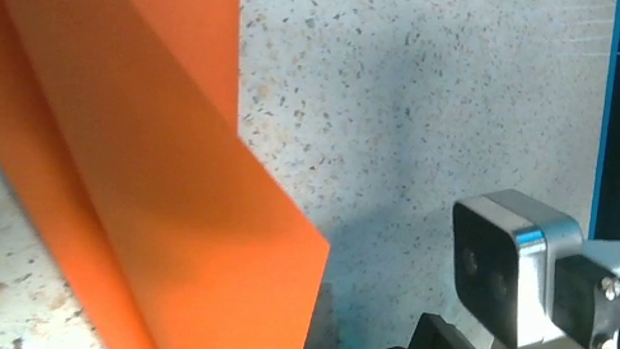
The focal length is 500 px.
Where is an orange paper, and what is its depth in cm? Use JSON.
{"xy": [130, 168], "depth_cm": 11.5}
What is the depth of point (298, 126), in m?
0.18
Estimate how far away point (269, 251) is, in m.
0.13
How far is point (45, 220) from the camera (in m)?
0.11
